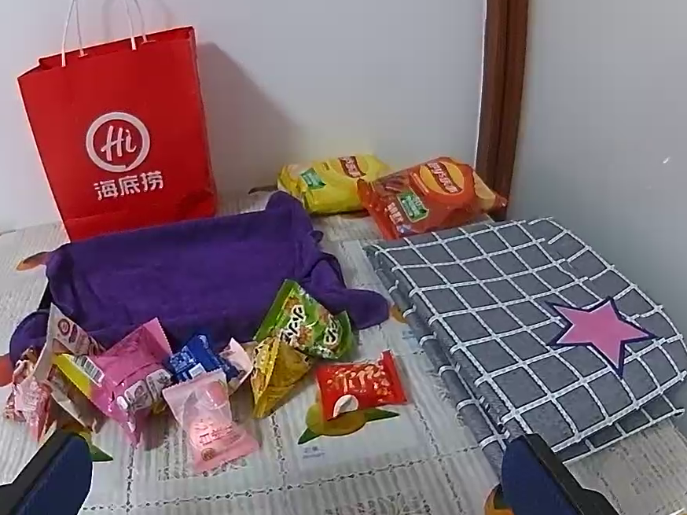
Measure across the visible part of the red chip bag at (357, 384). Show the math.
True size ≈ 7.0 cm
Edge pixels: (319, 393), (398, 376)
Size in pixels = √((398 − 319)² + (393 − 376)²) = 81 px
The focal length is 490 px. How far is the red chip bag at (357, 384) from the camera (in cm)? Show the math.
Distance from the camera = focal length × true size / size in pixels = 490 × 7.0 / 81 = 42.3 cm
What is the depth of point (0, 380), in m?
0.449
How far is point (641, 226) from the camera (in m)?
0.498
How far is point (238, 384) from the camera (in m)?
0.414
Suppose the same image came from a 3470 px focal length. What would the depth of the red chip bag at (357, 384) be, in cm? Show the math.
Distance from the camera = focal length × true size / size in pixels = 3470 × 7.0 / 81 = 299.9 cm
